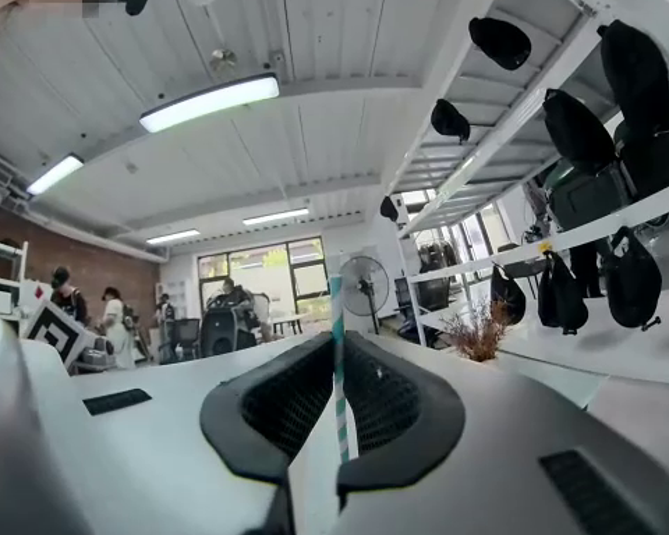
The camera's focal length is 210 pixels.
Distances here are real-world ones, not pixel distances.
The spot at pixel (195,66) lies at a distance from the spot at pixel (386,255) of about 504 cm.
Of the pair the spot at pixel (304,305) and the spot at pixel (268,204), the one farther out is the spot at pixel (304,305).
Looking through the camera, the spot at pixel (205,52) is about 97 cm away.
The estimated distance from the spot at pixel (255,185) to the spot at pixel (268,204) is 37 cm.
The distance between the lens and the spot at pixel (255,185) is 315 cm.
The spot at pixel (386,255) appears at a camera distance of 524 cm.
From the look of it, the spot at pixel (195,66) is 106 cm from the camera.
Measured from the camera, the spot at pixel (169,159) is 206 cm away.
